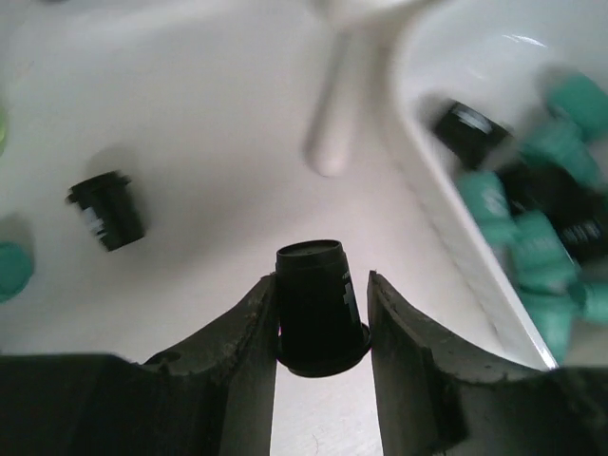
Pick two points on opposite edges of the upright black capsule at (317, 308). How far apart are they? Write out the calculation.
Real span ≈ 2.8 cm
Endpoints: (279, 310), (356, 307)
Apparent span = √((356 − 279)² + (310 − 307)²) = 77 px
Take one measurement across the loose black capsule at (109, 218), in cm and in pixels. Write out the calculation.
Real span ≈ 4.2 cm
Endpoints: (93, 177), (121, 246)
Apparent span = √((121 − 93)² + (246 − 177)²) = 74 px
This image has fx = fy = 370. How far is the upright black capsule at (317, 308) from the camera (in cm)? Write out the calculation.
Distance = focal length × real span / apparent span = 370 × 2.8 / 77 = 13.5 cm
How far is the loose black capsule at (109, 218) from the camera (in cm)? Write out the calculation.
Distance = focal length × real span / apparent span = 370 × 4.2 / 74 = 21.0 cm
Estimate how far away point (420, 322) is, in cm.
9.9
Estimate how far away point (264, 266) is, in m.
0.241
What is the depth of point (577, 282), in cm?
23.0
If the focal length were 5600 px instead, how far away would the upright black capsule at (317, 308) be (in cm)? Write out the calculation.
Distance = focal length × real span / apparent span = 5600 × 2.8 / 77 = 203.6 cm
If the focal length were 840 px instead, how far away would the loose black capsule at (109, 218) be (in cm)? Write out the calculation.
Distance = focal length × real span / apparent span = 840 × 4.2 / 74 = 47.7 cm
